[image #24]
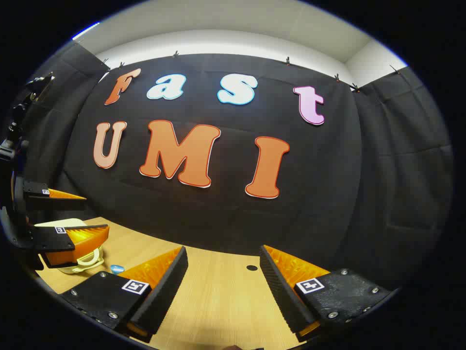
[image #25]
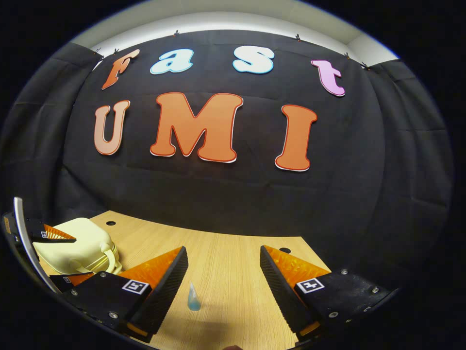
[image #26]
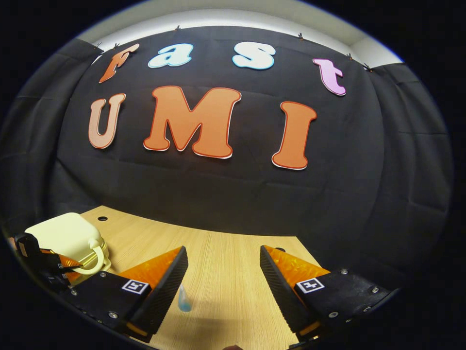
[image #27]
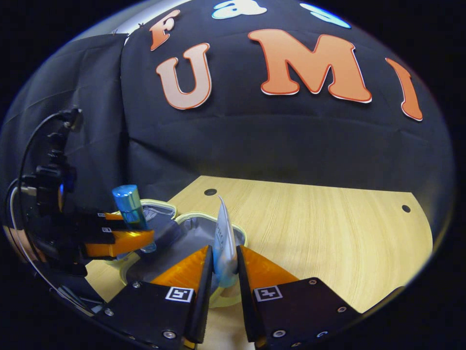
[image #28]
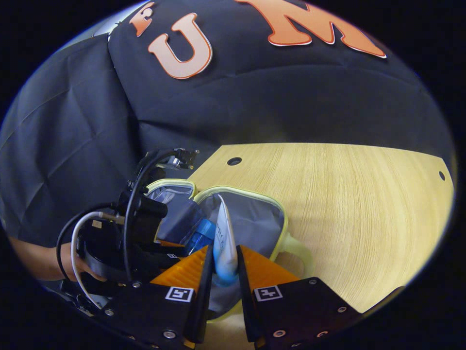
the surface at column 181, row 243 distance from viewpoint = 0.270 meters
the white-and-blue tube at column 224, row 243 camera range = 0.116 meters
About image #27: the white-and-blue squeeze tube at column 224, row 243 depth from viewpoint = 0.116 meters
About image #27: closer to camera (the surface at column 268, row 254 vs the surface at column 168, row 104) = The surface at column 268, row 254
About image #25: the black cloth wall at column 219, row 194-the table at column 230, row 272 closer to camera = The table
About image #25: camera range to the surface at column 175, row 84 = 0.526 meters
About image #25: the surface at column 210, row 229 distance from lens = 0.671 meters
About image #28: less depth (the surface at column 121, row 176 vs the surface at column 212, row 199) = The surface at column 212, row 199
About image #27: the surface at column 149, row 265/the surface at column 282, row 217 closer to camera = The surface at column 149, row 265
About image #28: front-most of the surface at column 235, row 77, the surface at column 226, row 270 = The surface at column 226, row 270
